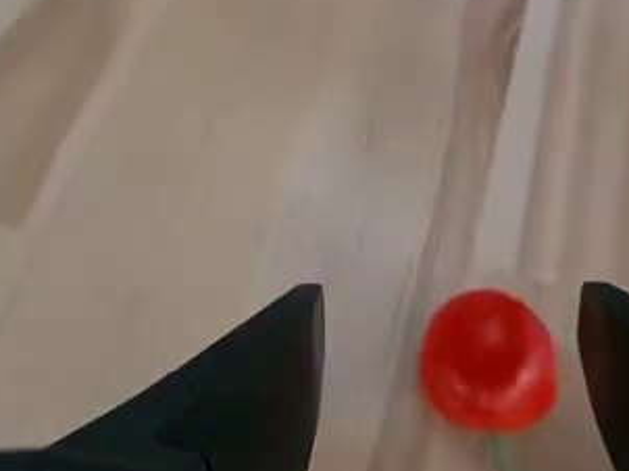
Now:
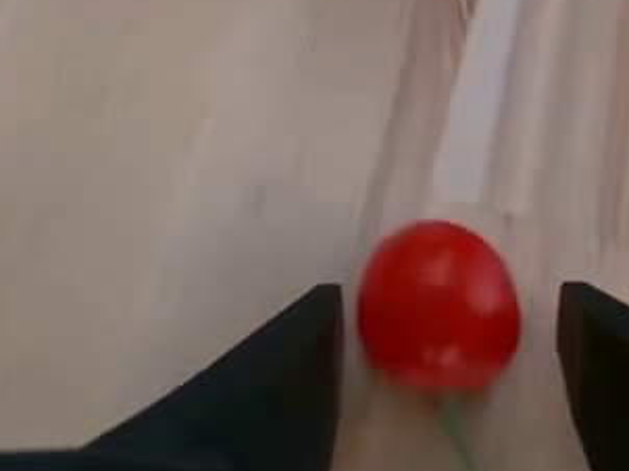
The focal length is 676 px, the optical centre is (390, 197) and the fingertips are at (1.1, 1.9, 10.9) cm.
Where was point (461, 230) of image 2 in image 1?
[506, 298]
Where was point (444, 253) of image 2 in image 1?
[499, 321]
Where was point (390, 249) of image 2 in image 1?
[447, 313]
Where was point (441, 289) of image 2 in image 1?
[490, 347]
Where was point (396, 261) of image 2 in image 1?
[453, 323]
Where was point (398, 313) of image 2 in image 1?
[455, 366]
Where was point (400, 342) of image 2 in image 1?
[458, 391]
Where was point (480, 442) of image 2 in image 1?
out of view
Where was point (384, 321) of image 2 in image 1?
[443, 373]
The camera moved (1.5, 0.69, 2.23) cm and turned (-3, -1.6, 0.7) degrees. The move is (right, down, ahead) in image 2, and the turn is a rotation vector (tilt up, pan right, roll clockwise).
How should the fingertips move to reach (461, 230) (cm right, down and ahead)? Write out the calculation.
In image 1: (506, 298)
Lens distortion: small
Without the rotation = (506, 298) rotated by (3, 1.6, -0.7) degrees = (526, 261)
Disparity in x = 526 - 461 = 65 px
Pixels from centre = 526 - 390 = 136 px
Depth = (focal length * move right - pixels from centre * move ahead) / disparity = (676 * 1.5 - 136 * 2.23) / 65 = (1014 - 303.28) / 65 = 710.72 / 65 = 10.9 cm
Right of the camera = (x - centre x) * depth / focal length = (461 - 390) * 10.9 / 676 = 1.1 cm
Down from the camera = (y - centre y) * depth / focal length = (230 - 197) * 10.9 / 676 = 0.5 cm
Offset = (right, down, depth) - fingertips = (1.1, 0.5, 10.9) - (1.1, 1.9, 10.9) = (0.0, -1.4, 0.0) cm
Between the fingers? maybe
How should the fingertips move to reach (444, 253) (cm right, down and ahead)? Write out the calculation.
In image 1: (499, 321)
Lens distortion: small
Without the rotation = (499, 321) rotated by (3, 1.6, -0.7) degrees = (519, 284)
Disparity in x = 519 - 444 = 75 px
Pixels from centre = 519 - 390 = 129 px
Depth = (focal length * move right - pixels from centre * move ahead) / disparity = (676 * 1.5 - 129 * 2.23) / 75 = (1014 - 287.67) / 75 = 726.33 / 75 = 9.7 cm
Right of the camera = (x - centre x) * depth / focal length = (444 - 390) * 9.7 / 676 = 0.8 cm
Down from the camera = (y - centre y) * depth / focal length = (253 - 197) * 9.7 / 676 = 0.8 cm
Offset = (right, down, depth) - fingertips = (0.8, 0.8, 9.7) - (1.1, 1.9, 10.9) = (-0.3, -1.1, -1.2) cm
Between the fingers? maybe
